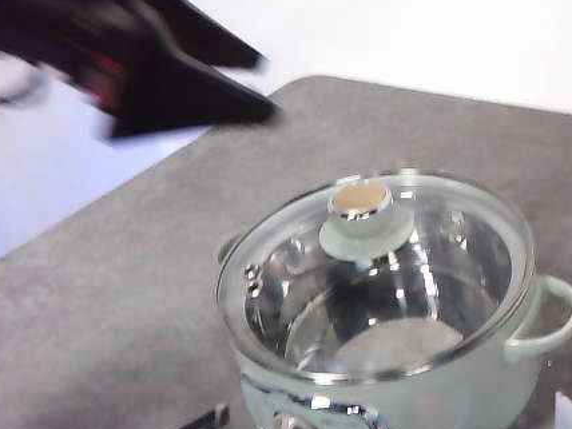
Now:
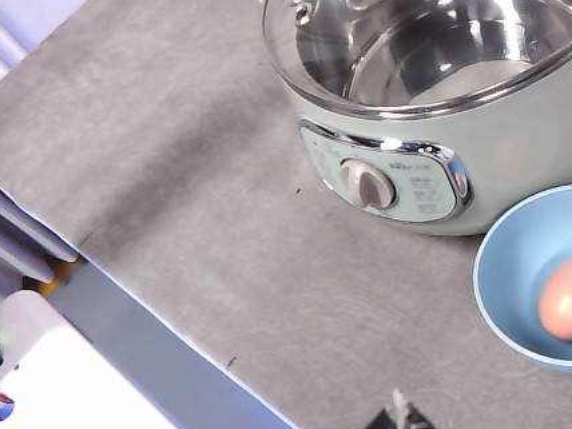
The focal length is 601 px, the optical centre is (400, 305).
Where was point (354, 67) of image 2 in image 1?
[291, 326]
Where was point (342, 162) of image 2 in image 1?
[276, 413]
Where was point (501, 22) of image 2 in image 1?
[423, 292]
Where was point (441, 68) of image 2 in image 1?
[370, 323]
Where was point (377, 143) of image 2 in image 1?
[309, 402]
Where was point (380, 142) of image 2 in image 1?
[311, 400]
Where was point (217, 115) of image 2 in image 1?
[157, 347]
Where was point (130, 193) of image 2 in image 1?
[55, 418]
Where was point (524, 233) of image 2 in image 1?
out of view
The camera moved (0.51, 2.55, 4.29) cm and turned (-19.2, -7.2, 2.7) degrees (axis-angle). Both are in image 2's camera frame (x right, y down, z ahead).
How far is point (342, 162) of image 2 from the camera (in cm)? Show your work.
In image 1: (276, 413)
Lens distortion: small
Without the rotation = (276, 413) rotated by (19.2, 7.2, -2.7) degrees = (355, 213)
Disparity in y = 213 - 162 = 51 px
Pixels from centre = 213 - 305 = -92 px
Depth = (focal length * move down - pixels from centre * move ahead) / disparity = (601 * 2.55 - (-92) * 4.29) / 51 = (1532.55 - (-394.68)) / 51 = 1927.23 / 51 = 37.8 cm
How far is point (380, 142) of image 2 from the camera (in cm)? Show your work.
In image 1: (311, 400)
Lens distortion: small
Without the rotation = (311, 400) rotated by (19.2, 7.2, -2.7) degrees = (387, 199)
Disparity in y = 199 - 142 = 57 px
Pixels from centre = 199 - 305 = -106 px
Depth = (focal length * move down - pixels from centre * move ahead) / disparity = (601 * 2.55 - (-106) * 4.29) / 57 = (1532.55 - (-454.74)) / 57 = 1987.29 / 57 = 34.9 cm
